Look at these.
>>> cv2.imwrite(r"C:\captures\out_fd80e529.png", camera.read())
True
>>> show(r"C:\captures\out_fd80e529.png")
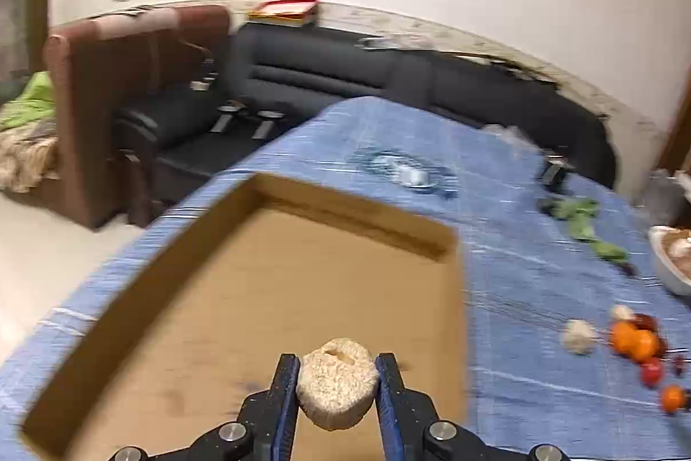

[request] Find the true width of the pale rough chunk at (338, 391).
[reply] approx. 2.4 centimeters
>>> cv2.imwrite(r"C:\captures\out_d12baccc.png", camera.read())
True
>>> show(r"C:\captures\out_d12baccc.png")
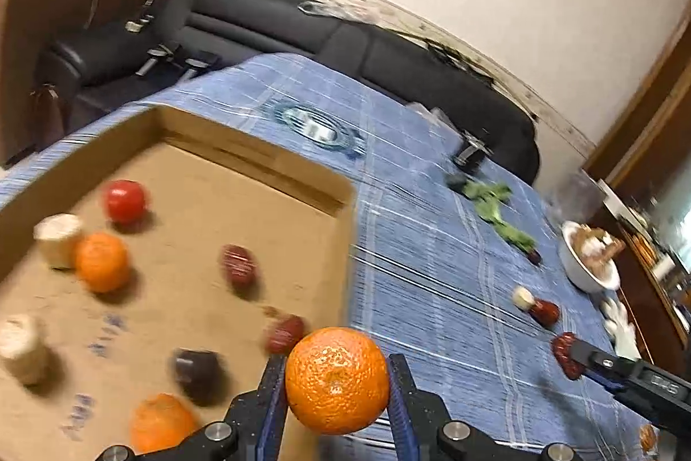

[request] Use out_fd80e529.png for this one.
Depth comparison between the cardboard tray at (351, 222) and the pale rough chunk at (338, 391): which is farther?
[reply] the cardboard tray
